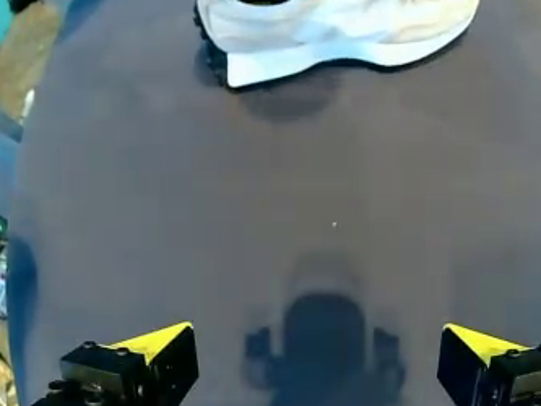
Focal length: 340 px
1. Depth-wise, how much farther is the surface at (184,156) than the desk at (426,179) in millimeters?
42 mm
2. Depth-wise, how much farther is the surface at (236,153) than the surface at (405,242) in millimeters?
42 mm
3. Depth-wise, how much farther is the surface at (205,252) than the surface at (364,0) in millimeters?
66 mm
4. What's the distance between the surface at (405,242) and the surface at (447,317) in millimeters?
76 mm
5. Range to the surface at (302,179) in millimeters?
297 mm
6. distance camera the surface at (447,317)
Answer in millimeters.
250 mm
